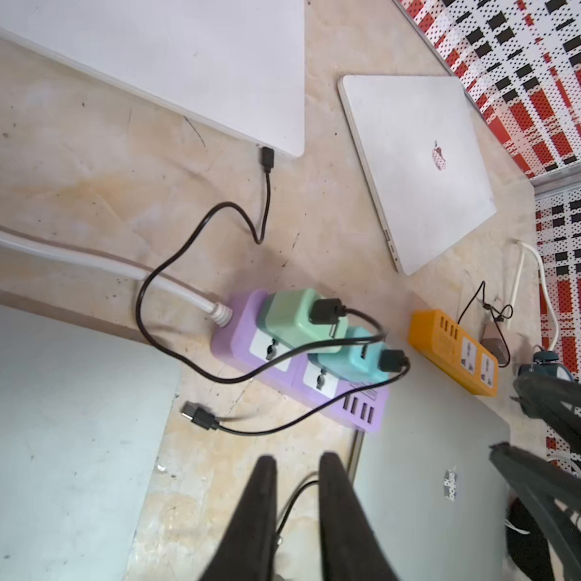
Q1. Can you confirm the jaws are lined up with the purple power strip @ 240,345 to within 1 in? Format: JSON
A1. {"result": false}

